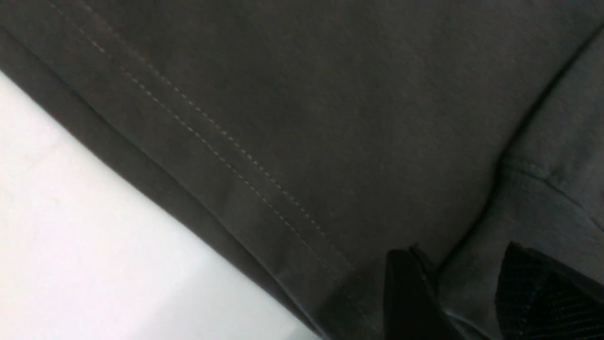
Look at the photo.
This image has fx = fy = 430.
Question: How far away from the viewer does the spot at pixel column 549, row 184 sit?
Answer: 13.5 cm.

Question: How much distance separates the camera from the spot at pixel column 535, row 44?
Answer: 13.3 cm.

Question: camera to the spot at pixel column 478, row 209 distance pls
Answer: 13.9 cm.

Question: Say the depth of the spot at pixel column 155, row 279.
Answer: 14.1 cm.

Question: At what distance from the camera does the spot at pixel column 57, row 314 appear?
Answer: 14.3 cm.

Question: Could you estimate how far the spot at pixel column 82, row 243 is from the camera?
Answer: 13.8 cm.

